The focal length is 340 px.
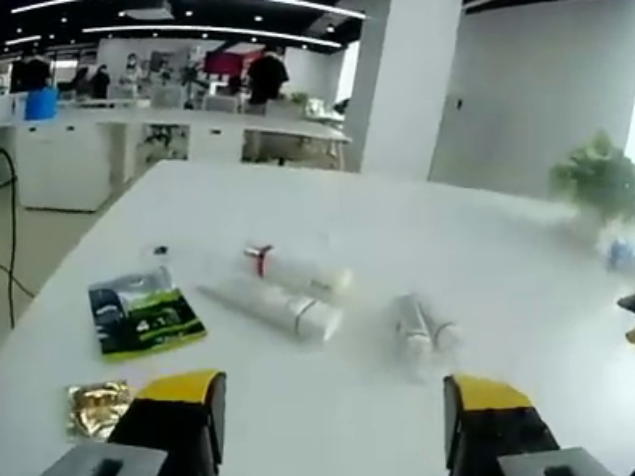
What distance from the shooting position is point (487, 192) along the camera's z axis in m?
1.33

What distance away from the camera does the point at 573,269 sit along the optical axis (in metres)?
0.65

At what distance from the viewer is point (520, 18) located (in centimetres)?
235.8

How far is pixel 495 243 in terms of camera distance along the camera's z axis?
0.74 metres

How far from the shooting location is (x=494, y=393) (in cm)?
8.7

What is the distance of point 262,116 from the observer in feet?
10.99

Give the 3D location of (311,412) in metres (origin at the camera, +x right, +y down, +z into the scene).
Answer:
(-0.007, 0.154, 0.273)

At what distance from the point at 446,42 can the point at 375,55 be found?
666 mm

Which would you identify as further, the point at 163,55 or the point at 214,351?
the point at 163,55

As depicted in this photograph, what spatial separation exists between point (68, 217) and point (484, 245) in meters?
2.79

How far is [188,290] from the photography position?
1.371 feet

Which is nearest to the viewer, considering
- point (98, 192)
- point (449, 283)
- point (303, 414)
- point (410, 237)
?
point (303, 414)

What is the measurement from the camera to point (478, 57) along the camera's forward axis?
2.96 metres

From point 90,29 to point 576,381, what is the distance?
715.6 cm

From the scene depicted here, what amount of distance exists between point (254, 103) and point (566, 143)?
3418 mm

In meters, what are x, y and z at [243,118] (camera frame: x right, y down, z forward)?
(-0.670, -1.057, 2.850)

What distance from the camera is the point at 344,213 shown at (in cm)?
78.8

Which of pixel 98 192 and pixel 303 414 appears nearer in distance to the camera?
pixel 303 414

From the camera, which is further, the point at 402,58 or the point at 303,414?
the point at 402,58

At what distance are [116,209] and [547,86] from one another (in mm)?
3134

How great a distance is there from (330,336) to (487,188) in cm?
313.6

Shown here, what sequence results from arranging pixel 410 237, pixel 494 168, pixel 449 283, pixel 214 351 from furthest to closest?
pixel 494 168 > pixel 410 237 > pixel 449 283 > pixel 214 351

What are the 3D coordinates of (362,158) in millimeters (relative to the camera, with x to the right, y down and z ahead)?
(385, -683, 2855)
